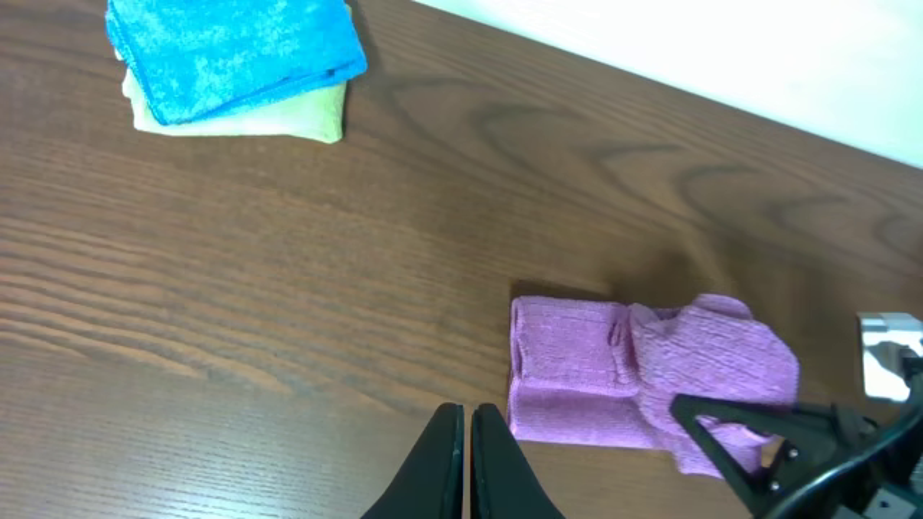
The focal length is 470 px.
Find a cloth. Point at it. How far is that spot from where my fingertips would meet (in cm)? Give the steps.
Where the fingertips would meet: at (461, 425), depth ≈ 9.5 cm
Cloth: at (610, 358), depth ≈ 34.5 cm
Ahead = object depth − fingertip depth = 34.5 − 9.5 = 25.0 cm
Right of the fingertips ≈ 10.7 cm
Down from the fingertips ≈ 3.9 cm
Distance = √(ahead² + right² + down²) = √(25.0² + 10.7² + 3.9²) = 27.5 cm
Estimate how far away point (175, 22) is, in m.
0.318
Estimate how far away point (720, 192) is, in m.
0.456
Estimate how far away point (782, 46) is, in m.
0.438
